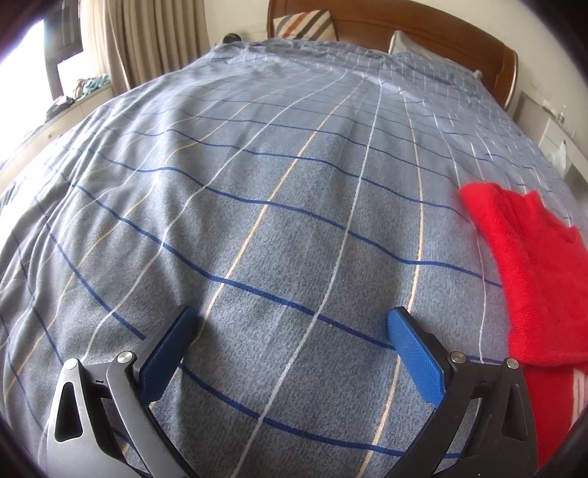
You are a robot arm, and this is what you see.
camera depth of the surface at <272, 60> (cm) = 55.0
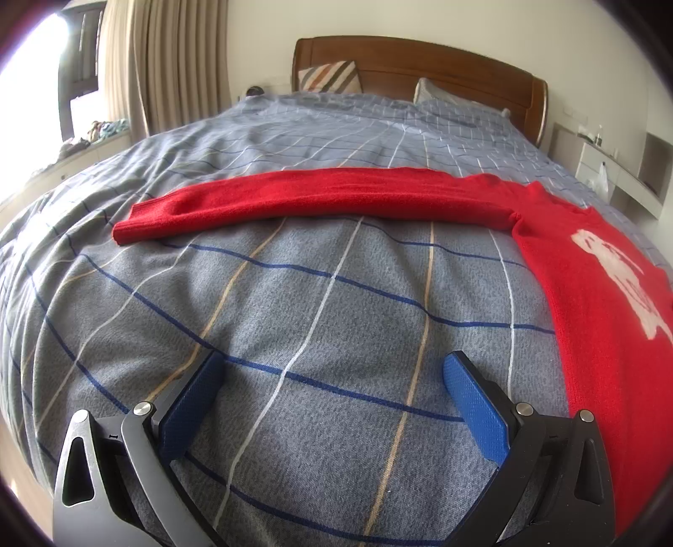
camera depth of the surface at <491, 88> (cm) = 109.5
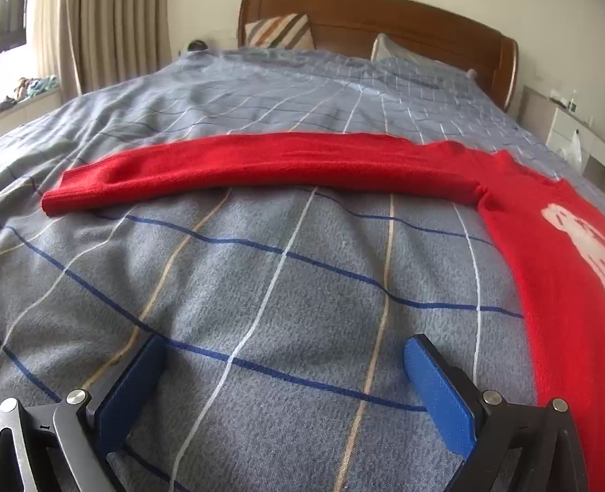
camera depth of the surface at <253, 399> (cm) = 7.4
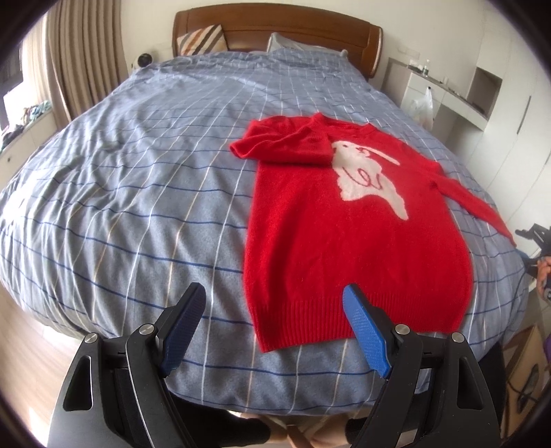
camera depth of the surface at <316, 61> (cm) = 113.0
